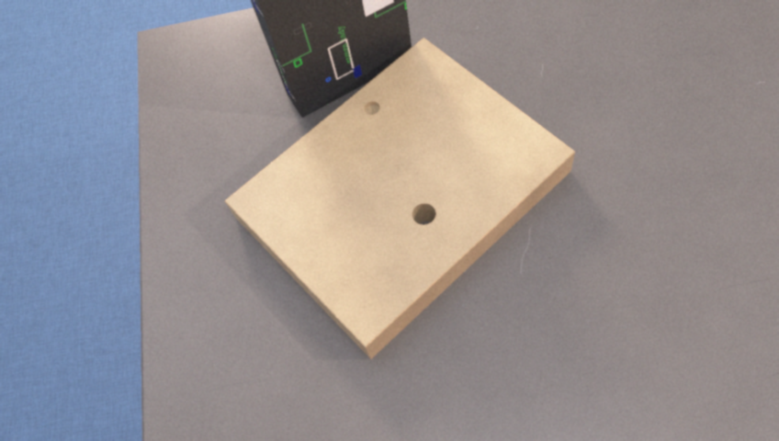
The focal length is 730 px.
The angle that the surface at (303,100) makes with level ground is 90 deg.
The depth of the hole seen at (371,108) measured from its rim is 0.004m.
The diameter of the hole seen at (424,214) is 0.013m.
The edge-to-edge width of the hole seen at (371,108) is 0.009m.
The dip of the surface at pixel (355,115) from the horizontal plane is 0 deg.
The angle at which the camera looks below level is 63 deg.
